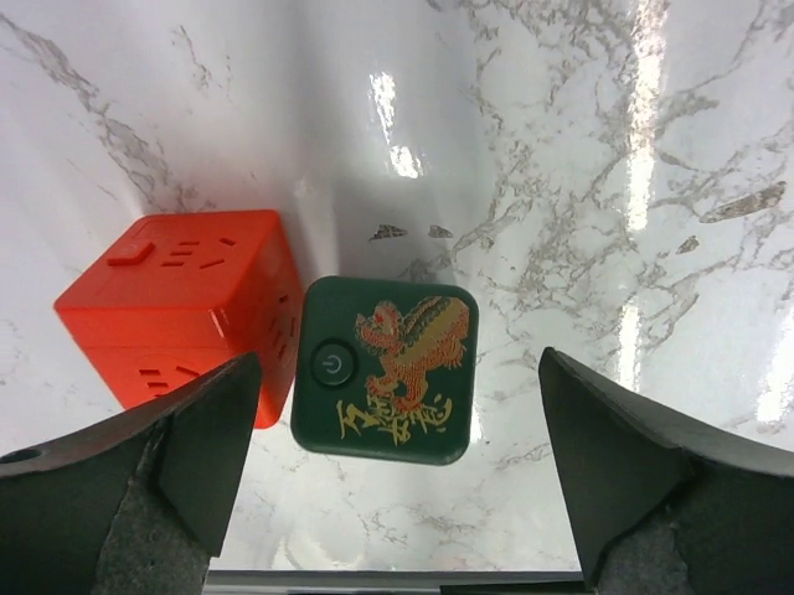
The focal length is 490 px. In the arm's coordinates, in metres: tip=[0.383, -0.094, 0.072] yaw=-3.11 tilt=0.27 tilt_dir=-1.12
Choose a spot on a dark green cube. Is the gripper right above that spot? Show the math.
Dark green cube: pixel (385, 370)
Spot straight below the gripper: (398, 359)
Offset right in the image ≈ -0.004 m
Offset up in the image ≈ -0.003 m
Image right, in the arm's axes = (cos(yaw), sin(yaw)) = (cos(-3.11), sin(-3.11)) = (-1.000, -0.032)
Image up, in the arm's axes = (-sin(yaw), cos(yaw)) = (0.032, -1.000)
Move = offset right × image right + offset up × image up = -0.004 × (-1.000, -0.032) + (-0.003) × (0.032, -1.000) = (0.004, 0.003) m
New position = tip + move = (0.383, -0.094) + (0.004, 0.003) = (0.387, -0.091) m
Length of the move = √(0.004² + 0.003²) = 0.005 m
Lined up (within 0.02 m)? 0.005 < 0.02, so yes
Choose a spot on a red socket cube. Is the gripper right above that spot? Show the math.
Red socket cube: pixel (180, 310)
Spot straight below the gripper: (398, 359)
Offset right in the image ≈ -0.064 m
Offset up in the image ≈ 0.017 m
Image right, in the arm's axes = (cos(yaw), sin(yaw)) = (cos(-3.11), sin(-3.11)) = (-1.000, -0.032)
Image up, in the arm's axes = (-sin(yaw), cos(yaw)) = (0.032, -1.000)
Move = offset right × image right + offset up × image up = -0.064 × (-1.000, -0.032) + 0.017 × (0.032, -1.000) = (0.065, -0.015) m
New position = tip + move = (0.383, -0.094) + (0.065, -0.015) = (0.448, -0.109) m
Length of the move = √(0.065² + (-0.015)²) = 0.067 m
Lined up (within 0.02 m)? 0.067 ≥ 0.02, so no
